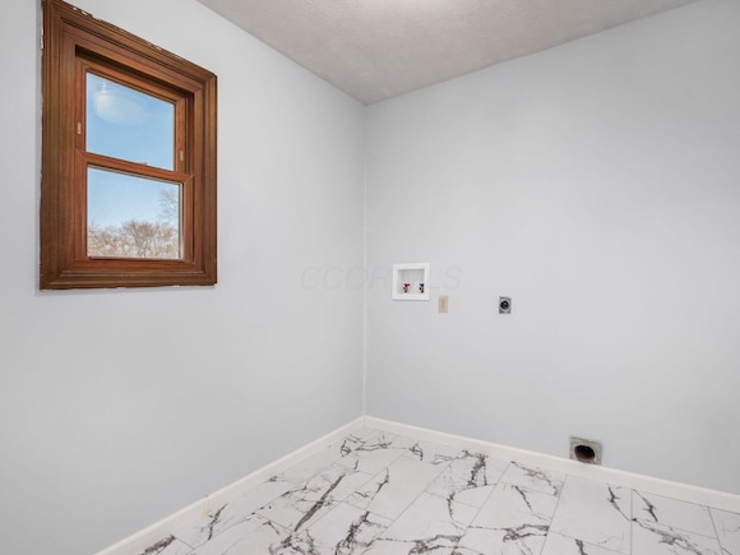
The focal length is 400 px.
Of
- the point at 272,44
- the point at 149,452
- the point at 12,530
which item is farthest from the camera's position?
the point at 272,44

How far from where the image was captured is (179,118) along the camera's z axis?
201 centimetres

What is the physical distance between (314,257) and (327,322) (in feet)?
1.56

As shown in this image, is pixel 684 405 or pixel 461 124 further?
pixel 461 124

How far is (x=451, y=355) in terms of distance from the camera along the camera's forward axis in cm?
277

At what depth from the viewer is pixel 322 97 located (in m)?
2.77

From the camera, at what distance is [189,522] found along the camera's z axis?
1.93 metres

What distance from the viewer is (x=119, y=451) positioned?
1711 mm

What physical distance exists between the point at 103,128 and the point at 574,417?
2810 mm

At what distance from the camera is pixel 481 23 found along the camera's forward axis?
7.00 ft

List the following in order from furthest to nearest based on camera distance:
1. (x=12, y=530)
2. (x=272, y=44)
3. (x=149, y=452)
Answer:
(x=272, y=44) > (x=149, y=452) > (x=12, y=530)

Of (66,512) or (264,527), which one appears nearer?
(66,512)

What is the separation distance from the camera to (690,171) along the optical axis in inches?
78.3

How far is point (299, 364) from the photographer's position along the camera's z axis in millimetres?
2596

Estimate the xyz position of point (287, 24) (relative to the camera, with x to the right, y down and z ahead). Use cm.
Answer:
(-45, -137, 217)

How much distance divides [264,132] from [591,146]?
189cm

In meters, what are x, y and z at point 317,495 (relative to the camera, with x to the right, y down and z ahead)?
(-0.28, 1.17, 2.14)

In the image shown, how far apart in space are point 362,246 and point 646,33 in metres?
2.16

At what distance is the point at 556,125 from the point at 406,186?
1.07 meters

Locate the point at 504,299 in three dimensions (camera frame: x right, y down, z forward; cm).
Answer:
(87, 14, 255)

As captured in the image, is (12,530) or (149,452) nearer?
(12,530)

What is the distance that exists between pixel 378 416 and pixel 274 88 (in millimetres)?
2419

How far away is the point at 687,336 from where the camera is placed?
79.0 inches
